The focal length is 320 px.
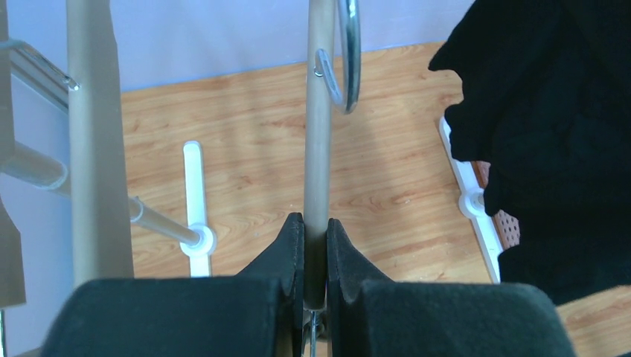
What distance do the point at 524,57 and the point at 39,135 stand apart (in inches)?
27.98

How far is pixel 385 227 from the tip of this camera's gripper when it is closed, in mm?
472

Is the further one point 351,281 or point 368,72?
point 368,72

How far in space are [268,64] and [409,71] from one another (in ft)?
1.02

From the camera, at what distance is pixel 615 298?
58.8cm

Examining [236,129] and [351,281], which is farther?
[236,129]

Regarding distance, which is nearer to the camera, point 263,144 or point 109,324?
point 109,324

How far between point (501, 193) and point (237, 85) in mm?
533

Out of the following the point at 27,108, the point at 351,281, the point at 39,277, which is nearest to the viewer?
the point at 351,281

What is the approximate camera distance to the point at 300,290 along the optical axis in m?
0.07

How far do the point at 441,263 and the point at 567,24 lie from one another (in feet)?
1.41

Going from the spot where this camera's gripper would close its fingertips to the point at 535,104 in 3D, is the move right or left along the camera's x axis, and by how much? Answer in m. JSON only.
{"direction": "right", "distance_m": 0.201}

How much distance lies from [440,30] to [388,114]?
9.19 inches

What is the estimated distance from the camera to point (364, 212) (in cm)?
60.7

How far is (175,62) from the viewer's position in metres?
0.61

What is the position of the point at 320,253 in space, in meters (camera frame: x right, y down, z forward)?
(0.000, 0.027, 0.121)

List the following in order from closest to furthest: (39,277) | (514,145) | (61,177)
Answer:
1. (61,177)
2. (514,145)
3. (39,277)

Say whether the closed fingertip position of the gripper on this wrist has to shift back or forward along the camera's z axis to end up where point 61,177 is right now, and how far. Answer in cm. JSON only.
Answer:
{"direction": "forward", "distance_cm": 6.8}

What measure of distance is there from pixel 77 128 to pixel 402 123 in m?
0.61

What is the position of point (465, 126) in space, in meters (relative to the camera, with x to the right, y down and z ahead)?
(0.171, -0.065, 0.379)

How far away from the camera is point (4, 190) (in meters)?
0.45

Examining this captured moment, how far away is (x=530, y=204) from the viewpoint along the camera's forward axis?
0.33 meters

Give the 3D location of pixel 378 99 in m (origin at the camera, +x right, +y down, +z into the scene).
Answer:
(0.122, -0.176, 0.684)

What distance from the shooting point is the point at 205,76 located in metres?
0.67

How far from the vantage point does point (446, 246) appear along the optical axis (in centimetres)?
59.7

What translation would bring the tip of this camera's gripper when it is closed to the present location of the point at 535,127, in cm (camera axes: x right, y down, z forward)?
(20.6, -7.1, 15.6)

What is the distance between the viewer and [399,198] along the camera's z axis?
2.033 ft
